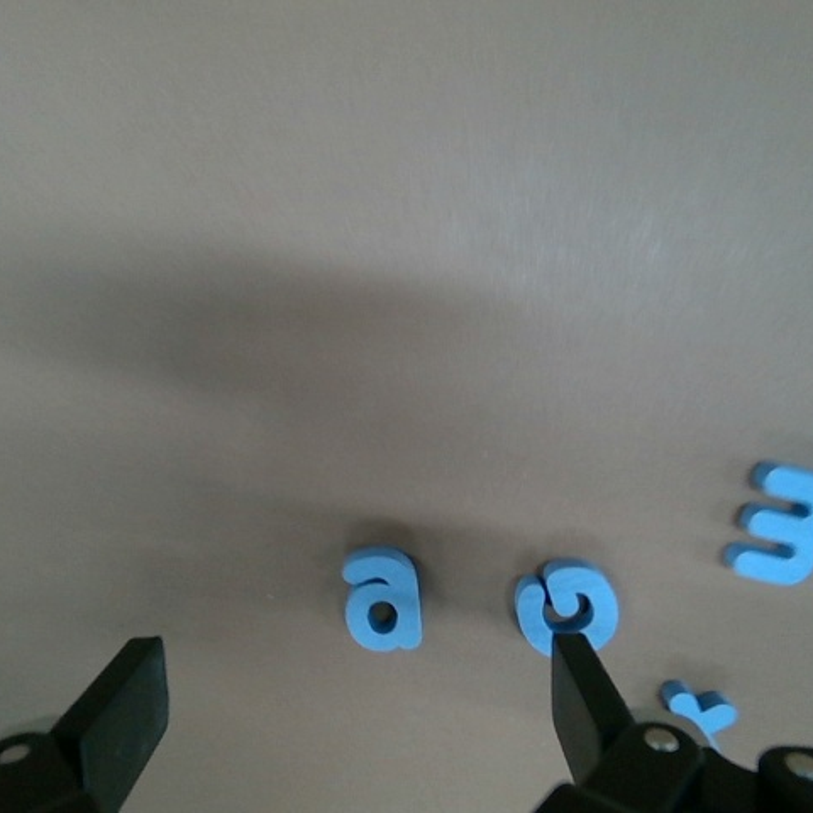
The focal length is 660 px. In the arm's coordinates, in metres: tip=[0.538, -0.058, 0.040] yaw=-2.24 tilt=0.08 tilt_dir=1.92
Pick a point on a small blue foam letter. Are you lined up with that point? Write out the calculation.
Small blue foam letter: at (385, 597)
Where the gripper would land: (371, 576)
Error right in the image ≈ 0.005 m
Error up in the image ≈ -0.008 m
Image right, in the arm's axes = (cos(yaw), sin(yaw)) = (cos(-2.24), sin(-2.24)) = (-0.620, -0.784)
Image up, in the arm's axes = (-sin(yaw), cos(yaw)) = (0.784, -0.620)
Move = error right × image right + error up × image up = 0.005 × (-0.620, -0.784) + (-0.008) × (0.784, -0.620) = (-0.009, 0.001) m
Goal = tip + move = (0.538, -0.058) + (-0.009, 0.001) = (0.529, -0.057) m
Distance to move = √((-0.009)² + 0.001²) = 0.009 m
Lined up (within 0.02 m)? 0.009 < 0.02, so yes
